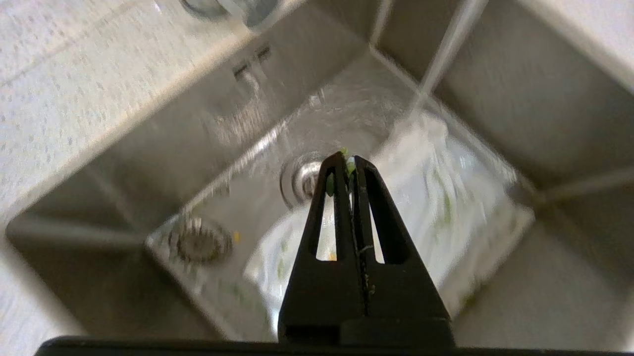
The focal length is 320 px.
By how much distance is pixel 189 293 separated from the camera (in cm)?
42.8

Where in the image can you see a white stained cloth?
(435,198)

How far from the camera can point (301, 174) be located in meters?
0.48

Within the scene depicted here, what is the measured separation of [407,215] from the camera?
472 mm

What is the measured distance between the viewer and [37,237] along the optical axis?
252 millimetres

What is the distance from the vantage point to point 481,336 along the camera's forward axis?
1.334 ft

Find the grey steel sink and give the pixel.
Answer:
(124, 162)
